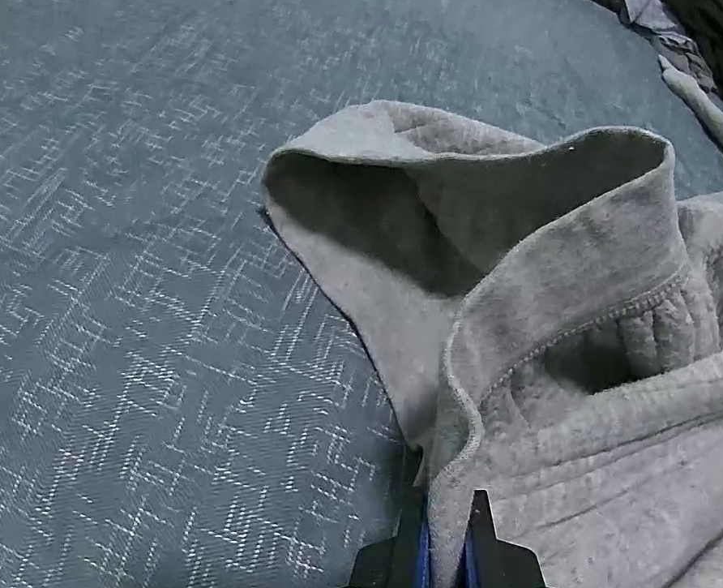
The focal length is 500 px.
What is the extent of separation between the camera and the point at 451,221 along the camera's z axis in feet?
0.654

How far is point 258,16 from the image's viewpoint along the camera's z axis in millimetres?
350

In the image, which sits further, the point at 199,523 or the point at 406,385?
the point at 406,385

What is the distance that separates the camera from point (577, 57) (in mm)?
476

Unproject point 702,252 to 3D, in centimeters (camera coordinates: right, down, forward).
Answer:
(12.8, -2.0, 15.8)

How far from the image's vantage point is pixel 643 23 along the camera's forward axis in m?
0.659

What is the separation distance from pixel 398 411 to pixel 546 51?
45.1 cm

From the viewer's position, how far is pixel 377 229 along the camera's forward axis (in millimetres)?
213

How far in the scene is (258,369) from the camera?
6.65 inches

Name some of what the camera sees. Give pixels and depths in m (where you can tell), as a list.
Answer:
- black garment (701, 12): 0.613 m
- blue bedspread (36, 272): 0.170 m
- grey fleece garment (620, 336)

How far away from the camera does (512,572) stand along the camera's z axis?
0.251 feet

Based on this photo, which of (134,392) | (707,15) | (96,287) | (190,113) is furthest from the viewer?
(707,15)

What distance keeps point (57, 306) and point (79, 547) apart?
0.088 m

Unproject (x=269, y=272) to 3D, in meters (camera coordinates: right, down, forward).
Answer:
(-0.036, -0.009, 0.196)

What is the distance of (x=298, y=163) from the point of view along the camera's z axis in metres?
0.216

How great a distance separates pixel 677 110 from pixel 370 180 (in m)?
0.491

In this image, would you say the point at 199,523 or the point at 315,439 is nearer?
the point at 199,523

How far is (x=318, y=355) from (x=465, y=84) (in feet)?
0.864
